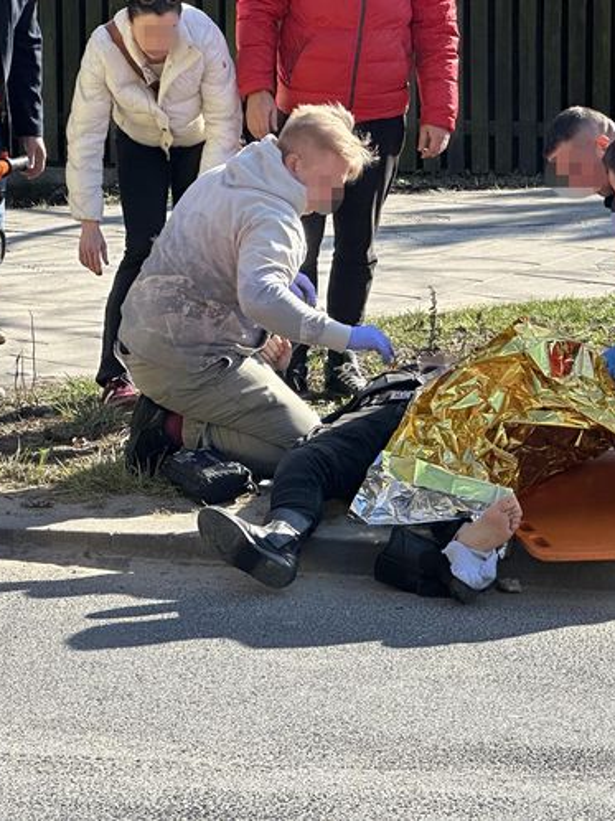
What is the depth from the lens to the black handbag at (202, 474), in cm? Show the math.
Edges: (167, 457), (250, 492)
Real size across the line of sight ≈ 28.6 cm
Apparent size = √((250 − 167)² + (492 − 457)²) = 90 px
Focal length ≈ 1890 px
Distance = focal length × real size / apparent size = 1890 × 28.6 / 90 = 600.6 cm
